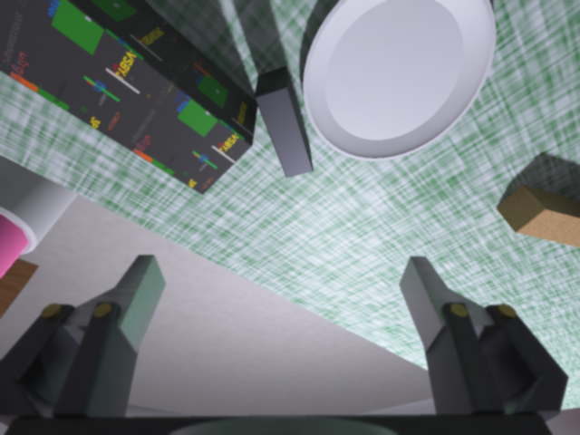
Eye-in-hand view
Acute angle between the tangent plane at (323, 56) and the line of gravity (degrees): 66
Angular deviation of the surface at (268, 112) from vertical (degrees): 90
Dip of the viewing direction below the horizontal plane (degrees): 46
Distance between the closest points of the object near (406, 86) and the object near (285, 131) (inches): 0.2
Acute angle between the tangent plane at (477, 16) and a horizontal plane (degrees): 27
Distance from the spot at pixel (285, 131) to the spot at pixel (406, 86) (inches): 3.9
